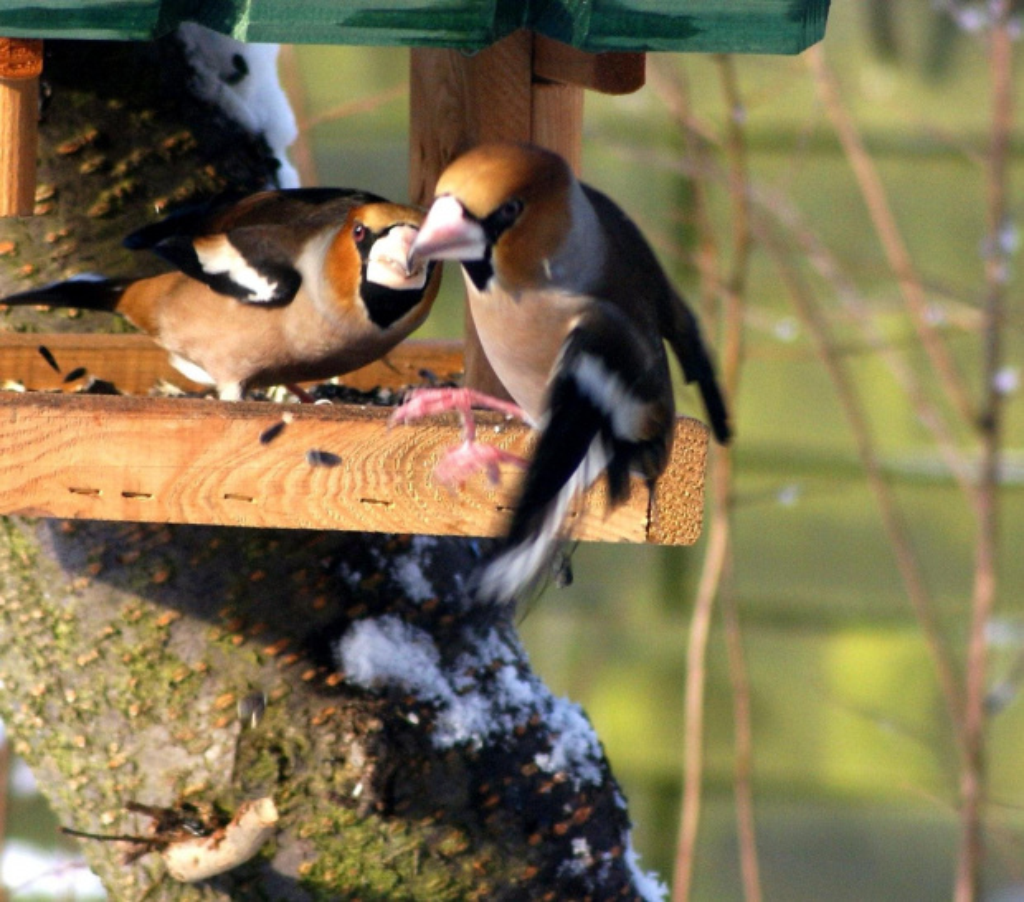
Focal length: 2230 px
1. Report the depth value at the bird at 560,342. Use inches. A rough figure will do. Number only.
32
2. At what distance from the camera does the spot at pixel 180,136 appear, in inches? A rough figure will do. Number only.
39
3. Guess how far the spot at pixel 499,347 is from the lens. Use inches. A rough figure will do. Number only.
32
